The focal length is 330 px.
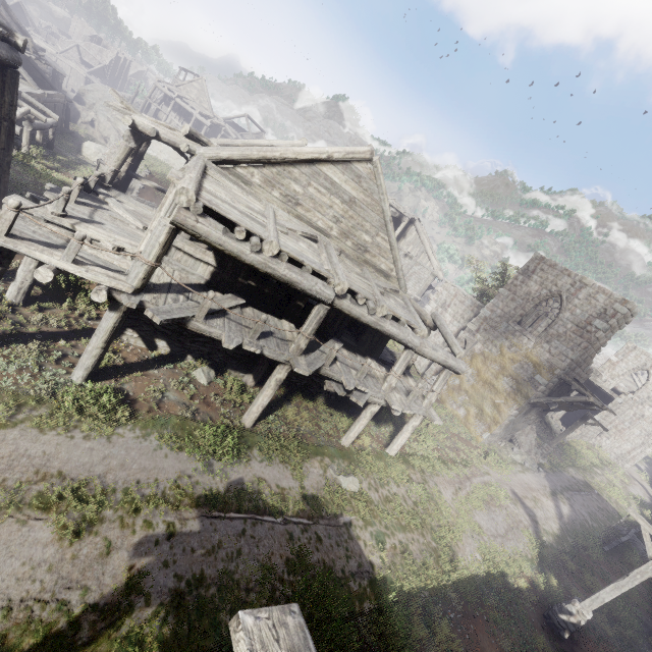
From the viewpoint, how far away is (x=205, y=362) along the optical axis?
11.4m

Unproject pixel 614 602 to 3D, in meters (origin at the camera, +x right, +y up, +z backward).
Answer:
(12.88, -12.34, -14.54)

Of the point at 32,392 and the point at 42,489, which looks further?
the point at 32,392

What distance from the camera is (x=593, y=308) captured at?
18.2 m

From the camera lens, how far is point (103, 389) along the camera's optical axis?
7941 mm

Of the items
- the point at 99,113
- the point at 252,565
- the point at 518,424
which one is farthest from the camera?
the point at 99,113

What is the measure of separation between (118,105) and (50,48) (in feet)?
235

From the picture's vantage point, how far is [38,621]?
4.60m

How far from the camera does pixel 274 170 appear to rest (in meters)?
9.70

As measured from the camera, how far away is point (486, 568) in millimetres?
11406

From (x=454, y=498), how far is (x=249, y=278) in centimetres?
1237

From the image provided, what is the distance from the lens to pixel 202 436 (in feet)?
28.9

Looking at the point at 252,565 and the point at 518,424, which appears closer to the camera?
the point at 252,565

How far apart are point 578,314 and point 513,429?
8518 millimetres

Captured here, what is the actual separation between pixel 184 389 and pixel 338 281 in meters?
5.84

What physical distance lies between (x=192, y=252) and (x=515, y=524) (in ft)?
58.6

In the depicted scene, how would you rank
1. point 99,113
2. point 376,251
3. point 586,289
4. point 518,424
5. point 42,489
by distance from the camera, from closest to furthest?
1. point 42,489
2. point 376,251
3. point 586,289
4. point 518,424
5. point 99,113

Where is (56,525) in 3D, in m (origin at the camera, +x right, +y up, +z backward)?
(-4.59, -3.40, -5.56)

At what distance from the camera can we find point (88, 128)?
41.7 metres

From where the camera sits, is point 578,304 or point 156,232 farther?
point 578,304

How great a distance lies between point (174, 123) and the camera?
42969 millimetres

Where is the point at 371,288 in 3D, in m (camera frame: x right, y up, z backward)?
(1.52, 1.25, -10.96)

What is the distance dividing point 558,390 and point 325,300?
64.3 ft
